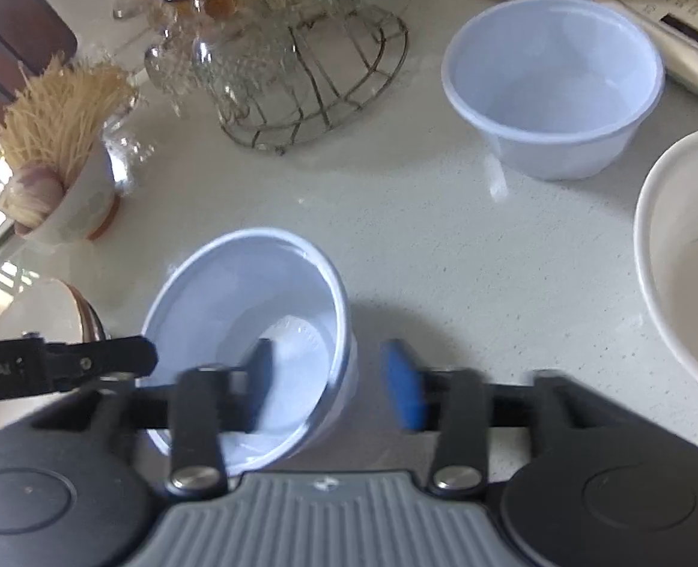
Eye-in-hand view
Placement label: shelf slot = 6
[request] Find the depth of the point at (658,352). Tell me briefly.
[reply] Its depth is about 0.158 m.
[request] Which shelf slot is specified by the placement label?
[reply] The placement label specifies shelf slot 6.
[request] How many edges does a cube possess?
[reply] Twelve edges.
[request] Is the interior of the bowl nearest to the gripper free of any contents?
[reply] Yes, that bowl is empty.
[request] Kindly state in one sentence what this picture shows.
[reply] The picture shows a gripper above a light countertop on which bowls and other household items are arranged.
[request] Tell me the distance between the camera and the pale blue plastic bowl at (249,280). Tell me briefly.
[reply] That's 0.204 m.
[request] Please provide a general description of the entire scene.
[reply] The photo looks down on a pale, speckled countertop, with a dark gripper visible along the bottom edge. Two pale blue bowls stand on the counter, and part of a white bowl is visible at the right. Towards the back and left are a round wire rack, some clear glassy items, and a bowl holding thin, straw-coloured strands and a bulb-like object.
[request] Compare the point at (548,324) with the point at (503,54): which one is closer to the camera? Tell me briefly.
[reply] The point at (548,324) is nearer.
